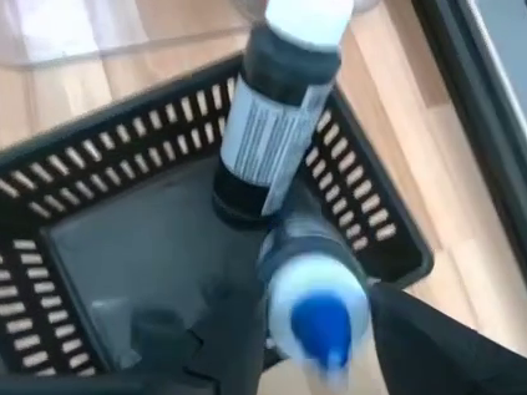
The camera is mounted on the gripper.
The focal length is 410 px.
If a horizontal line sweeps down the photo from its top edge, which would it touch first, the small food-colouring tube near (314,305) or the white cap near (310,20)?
the white cap
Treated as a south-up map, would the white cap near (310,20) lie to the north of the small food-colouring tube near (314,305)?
no
